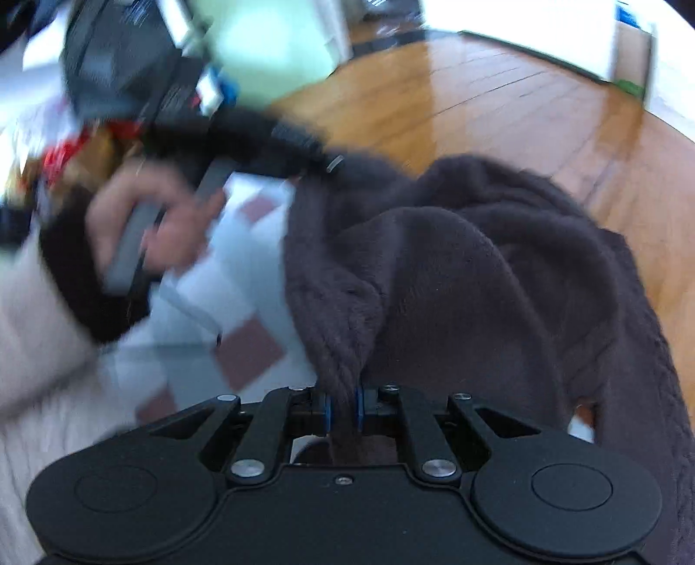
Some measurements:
* **range to point x=244, y=297 (m):** 0.387
* **measured distance the floor located at x=500, y=96 to point x=245, y=224 (m):** 0.634
* **point x=117, y=378-the floor located at x=500, y=96 closer to camera:** point x=117, y=378
* **point x=503, y=123 z-depth (m):** 0.496
* **point x=191, y=213 depth (from camera) (m):** 0.183
* **depth at point x=245, y=224 (m):** 0.473
